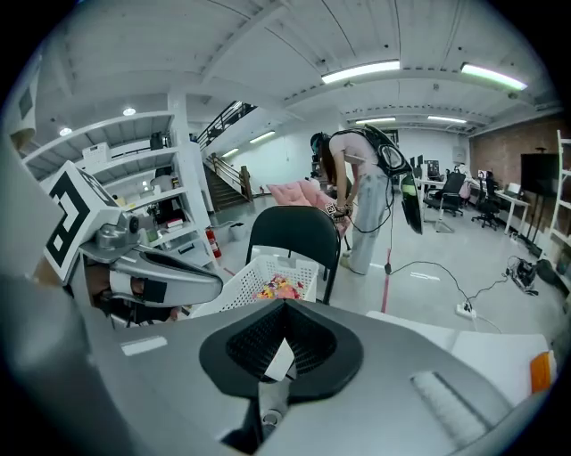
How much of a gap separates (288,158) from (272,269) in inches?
184.20

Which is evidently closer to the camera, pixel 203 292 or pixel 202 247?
pixel 203 292

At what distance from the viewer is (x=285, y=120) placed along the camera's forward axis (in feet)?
12.242

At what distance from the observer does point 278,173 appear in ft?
15.668

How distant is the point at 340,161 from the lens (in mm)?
867

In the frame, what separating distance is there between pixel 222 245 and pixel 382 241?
8.006 feet

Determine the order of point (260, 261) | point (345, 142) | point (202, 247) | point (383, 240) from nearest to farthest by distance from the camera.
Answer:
point (260, 261)
point (345, 142)
point (202, 247)
point (383, 240)

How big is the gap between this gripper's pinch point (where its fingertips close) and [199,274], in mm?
81

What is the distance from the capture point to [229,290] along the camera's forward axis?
403 millimetres

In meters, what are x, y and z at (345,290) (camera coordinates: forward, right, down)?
(1.014, 0.497, 0.488)

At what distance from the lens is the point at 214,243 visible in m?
1.719

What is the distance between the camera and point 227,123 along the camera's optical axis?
3.992m

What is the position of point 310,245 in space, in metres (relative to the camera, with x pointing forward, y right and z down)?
(0.471, 0.089, 0.047)

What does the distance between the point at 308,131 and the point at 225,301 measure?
15.609 ft

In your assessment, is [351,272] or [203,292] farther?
[351,272]

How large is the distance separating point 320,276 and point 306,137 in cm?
424.3

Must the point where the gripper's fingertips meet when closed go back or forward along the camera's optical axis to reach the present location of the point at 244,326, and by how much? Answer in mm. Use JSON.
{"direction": "back", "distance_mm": 41}

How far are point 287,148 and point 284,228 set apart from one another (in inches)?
183.96

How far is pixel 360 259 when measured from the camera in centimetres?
110.3

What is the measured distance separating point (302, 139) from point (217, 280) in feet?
15.798

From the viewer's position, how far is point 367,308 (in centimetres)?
81.8

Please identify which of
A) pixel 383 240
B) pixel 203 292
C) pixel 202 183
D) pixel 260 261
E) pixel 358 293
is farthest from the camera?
pixel 202 183

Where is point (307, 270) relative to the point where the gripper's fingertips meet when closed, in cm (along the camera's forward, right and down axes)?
(35.3, 8.2, 8.1)

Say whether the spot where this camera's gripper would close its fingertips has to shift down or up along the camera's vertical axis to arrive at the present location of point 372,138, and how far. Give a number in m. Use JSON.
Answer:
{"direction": "up", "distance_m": 0.701}

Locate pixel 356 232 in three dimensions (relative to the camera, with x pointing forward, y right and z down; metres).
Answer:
(1.031, 0.578, -0.001)

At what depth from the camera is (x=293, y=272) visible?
0.493m

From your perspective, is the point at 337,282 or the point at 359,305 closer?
the point at 359,305
